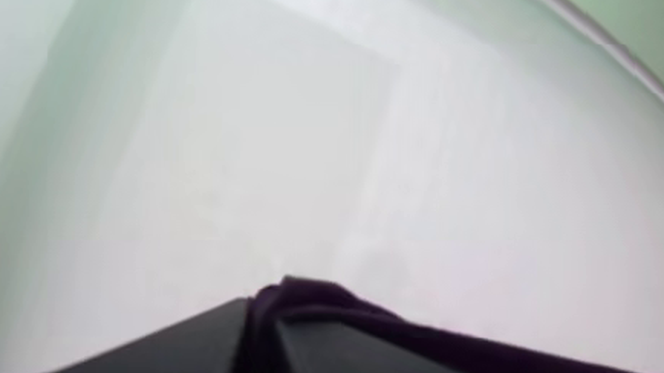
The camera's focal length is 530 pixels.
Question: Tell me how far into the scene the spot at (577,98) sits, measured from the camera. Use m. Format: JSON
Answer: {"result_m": 0.818}

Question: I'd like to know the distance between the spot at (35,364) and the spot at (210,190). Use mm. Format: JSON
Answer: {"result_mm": 302}

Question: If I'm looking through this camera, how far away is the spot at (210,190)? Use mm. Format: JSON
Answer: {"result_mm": 611}

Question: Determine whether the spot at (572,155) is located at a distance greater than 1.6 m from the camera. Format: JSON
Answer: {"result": false}

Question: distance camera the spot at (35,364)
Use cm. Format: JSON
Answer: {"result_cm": 52.7}

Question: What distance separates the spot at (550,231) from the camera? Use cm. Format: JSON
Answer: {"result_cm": 78.2}

